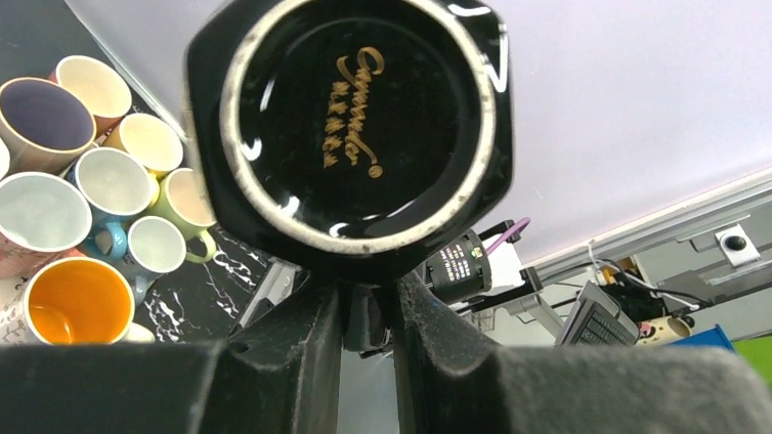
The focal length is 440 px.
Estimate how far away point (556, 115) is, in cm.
66.7
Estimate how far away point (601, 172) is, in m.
0.700
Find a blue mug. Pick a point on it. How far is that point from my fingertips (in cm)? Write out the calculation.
Where the fingertips would meet: at (366, 258), depth ≈ 14.9 cm
Blue mug: at (105, 175), depth ≈ 47.3 cm
Ahead = object depth - fingertip depth = 47.3 - 14.9 = 32.4 cm
Right of the fingertips ≈ -28.6 cm
Down from the fingertips ≈ -5.1 cm
Distance = sqrt(ahead^2 + right^2 + down^2) = sqrt(32.4^2 + (-28.6)^2 + (-5.1)^2) = 43.5 cm
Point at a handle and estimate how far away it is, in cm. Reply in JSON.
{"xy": [205, 236], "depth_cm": 55.8}
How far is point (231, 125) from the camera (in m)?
0.083
